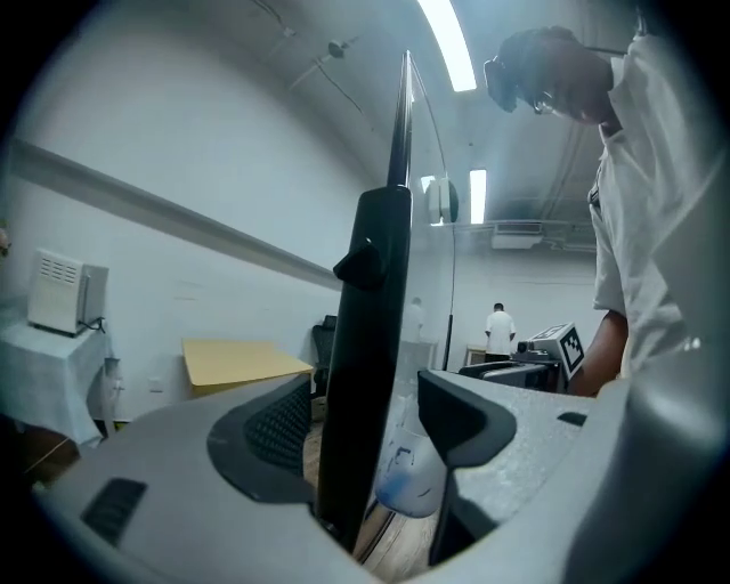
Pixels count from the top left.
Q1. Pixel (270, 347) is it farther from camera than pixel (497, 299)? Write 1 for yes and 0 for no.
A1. 0

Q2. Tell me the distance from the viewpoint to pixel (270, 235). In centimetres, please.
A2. 126

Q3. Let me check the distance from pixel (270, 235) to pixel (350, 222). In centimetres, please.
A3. 111

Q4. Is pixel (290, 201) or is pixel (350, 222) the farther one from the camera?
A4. pixel (350, 222)

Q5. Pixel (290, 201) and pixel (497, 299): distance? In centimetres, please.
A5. 433

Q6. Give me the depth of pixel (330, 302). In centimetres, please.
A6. 197

